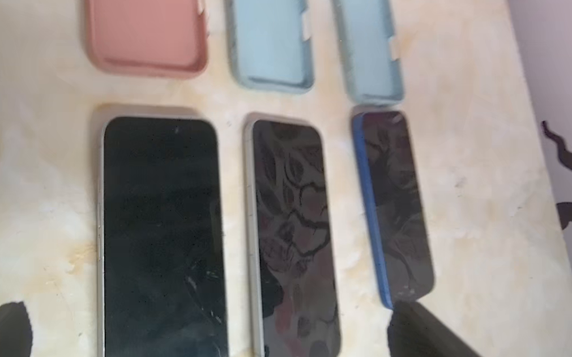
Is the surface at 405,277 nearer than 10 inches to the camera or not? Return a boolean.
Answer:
false
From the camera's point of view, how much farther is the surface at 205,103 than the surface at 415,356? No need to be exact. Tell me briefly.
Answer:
The gap is 5 inches.
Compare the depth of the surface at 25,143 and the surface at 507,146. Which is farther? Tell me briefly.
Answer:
My answer is the surface at 507,146.
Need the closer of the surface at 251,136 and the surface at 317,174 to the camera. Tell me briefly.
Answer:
That's the surface at 251,136.
